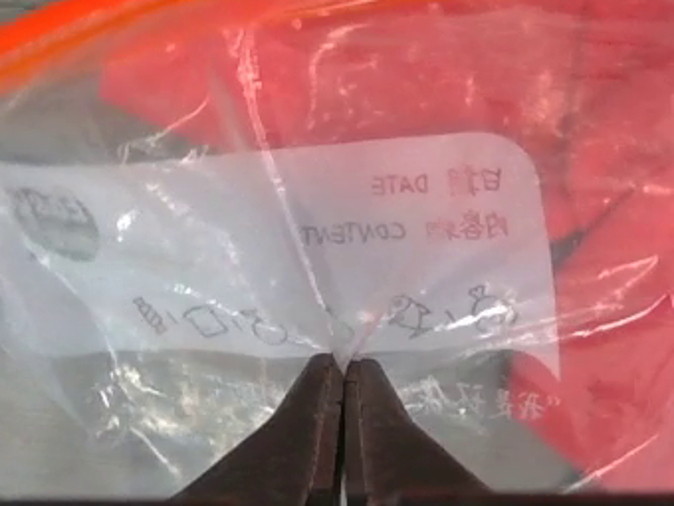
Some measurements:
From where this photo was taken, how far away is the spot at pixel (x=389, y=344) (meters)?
Approximately 0.186 m.
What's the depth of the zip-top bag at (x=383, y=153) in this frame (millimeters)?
That's 174 mm.
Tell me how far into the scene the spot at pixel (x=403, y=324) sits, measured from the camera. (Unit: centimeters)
Depth: 18.4 cm.
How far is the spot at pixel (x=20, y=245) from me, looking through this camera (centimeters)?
Around 18.8 cm.
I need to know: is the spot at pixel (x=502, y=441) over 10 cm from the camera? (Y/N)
Y
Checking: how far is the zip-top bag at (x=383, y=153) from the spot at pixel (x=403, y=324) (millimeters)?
They're about 41 mm apart.
